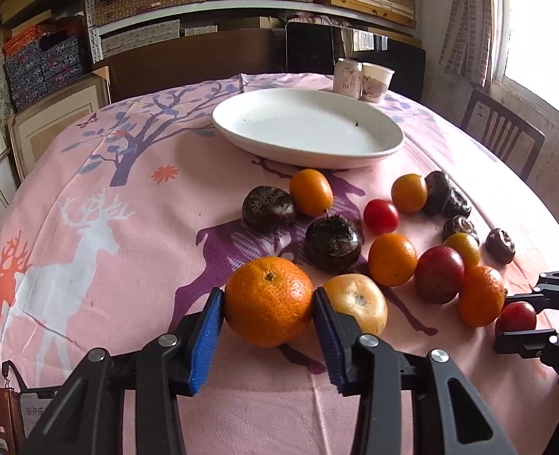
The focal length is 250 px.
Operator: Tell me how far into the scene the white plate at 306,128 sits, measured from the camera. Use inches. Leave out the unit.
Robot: 12.7
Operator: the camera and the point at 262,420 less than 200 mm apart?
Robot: yes
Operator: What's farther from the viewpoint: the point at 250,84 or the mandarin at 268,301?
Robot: point at 250,84
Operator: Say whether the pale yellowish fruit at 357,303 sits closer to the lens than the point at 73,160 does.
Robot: yes
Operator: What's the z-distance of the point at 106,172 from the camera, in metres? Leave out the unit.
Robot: 0.249
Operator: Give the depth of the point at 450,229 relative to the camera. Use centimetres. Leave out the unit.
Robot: 18.6
